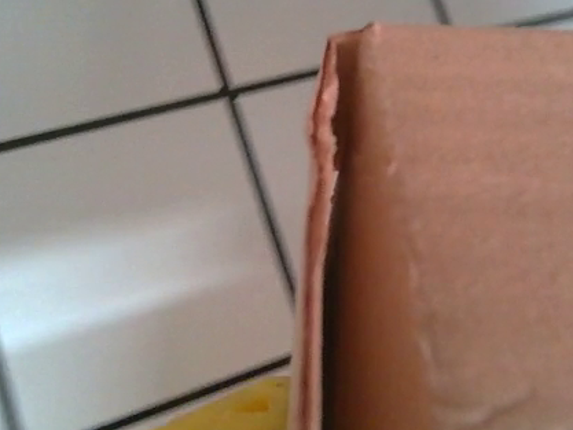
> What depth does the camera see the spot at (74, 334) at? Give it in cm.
18.1
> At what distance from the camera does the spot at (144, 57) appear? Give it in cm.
20.0
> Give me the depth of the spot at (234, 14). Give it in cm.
21.0
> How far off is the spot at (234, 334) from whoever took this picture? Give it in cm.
19.2
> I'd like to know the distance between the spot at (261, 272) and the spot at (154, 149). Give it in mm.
59
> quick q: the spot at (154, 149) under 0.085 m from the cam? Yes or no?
No.
